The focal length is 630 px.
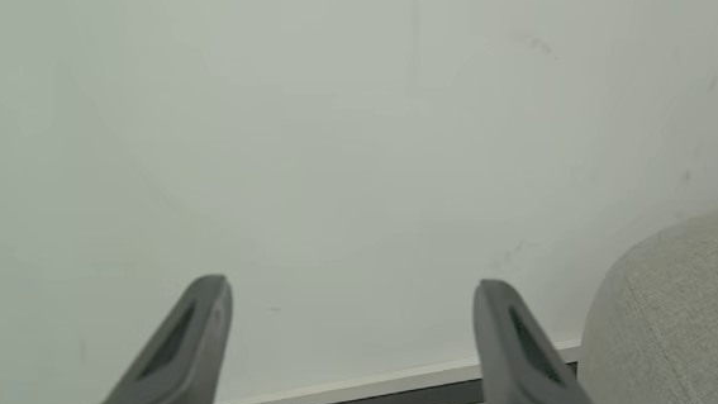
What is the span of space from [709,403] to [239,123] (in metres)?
0.510

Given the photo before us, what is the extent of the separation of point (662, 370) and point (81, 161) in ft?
2.027

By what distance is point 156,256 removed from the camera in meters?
0.738

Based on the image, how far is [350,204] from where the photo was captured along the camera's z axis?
69.0cm

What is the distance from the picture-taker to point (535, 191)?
0.665 meters

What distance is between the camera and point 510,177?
0.660 metres

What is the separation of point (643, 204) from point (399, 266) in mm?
273

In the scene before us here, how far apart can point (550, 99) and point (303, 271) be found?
1.091ft

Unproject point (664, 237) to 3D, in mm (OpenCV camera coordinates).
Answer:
(210, 24, 424)

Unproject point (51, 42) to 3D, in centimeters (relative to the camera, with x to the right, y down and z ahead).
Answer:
(-31.7, -16.3, 64.7)

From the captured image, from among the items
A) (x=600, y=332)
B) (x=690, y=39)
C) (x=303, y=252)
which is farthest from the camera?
(x=303, y=252)

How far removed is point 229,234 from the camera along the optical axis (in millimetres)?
718

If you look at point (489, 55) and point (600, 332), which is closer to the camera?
point (600, 332)

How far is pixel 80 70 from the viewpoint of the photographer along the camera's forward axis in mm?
656

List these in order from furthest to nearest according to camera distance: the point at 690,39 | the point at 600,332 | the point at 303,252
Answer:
1. the point at 303,252
2. the point at 690,39
3. the point at 600,332

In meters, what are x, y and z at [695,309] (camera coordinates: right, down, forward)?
(0.190, 0.061, 0.342)

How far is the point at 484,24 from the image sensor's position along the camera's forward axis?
1.975 ft

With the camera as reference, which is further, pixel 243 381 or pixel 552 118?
pixel 243 381

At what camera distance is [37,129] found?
27.06 inches

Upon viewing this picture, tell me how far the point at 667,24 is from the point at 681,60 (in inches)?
1.49

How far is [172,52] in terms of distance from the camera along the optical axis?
641 millimetres

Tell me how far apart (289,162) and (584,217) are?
1.067 feet

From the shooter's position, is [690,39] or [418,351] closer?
[690,39]
